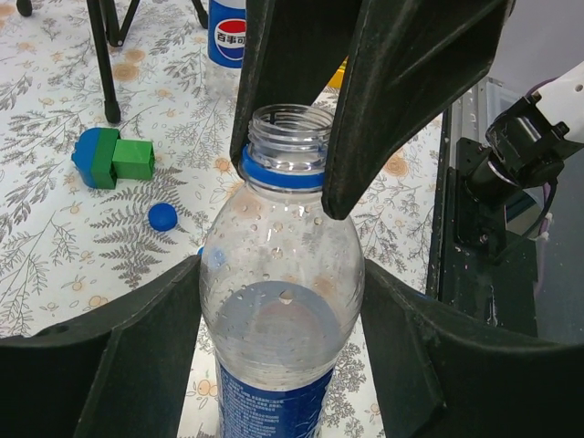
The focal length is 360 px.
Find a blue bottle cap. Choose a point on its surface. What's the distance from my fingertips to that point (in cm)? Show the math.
Where the fingertips would meet: at (281, 265), depth ≈ 14.9 cm
Blue bottle cap: at (162, 218), depth ≈ 38.5 cm
Ahead = object depth - fingertip depth = 38.5 - 14.9 = 23.6 cm
Right of the fingertips ≈ -13.0 cm
Down from the fingertips ≈ -2.2 cm
Straight-line distance = sqrt(ahead^2 + right^2 + down^2) = sqrt(23.6^2 + (-13.0)^2 + (-2.2)^2) = 27.0 cm
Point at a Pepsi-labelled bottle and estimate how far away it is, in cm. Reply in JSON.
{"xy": [283, 276], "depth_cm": 10.6}
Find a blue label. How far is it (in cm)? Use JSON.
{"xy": [254, 412], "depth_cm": 14.0}
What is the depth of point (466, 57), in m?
0.12
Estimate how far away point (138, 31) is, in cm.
55.1
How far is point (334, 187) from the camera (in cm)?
9.9
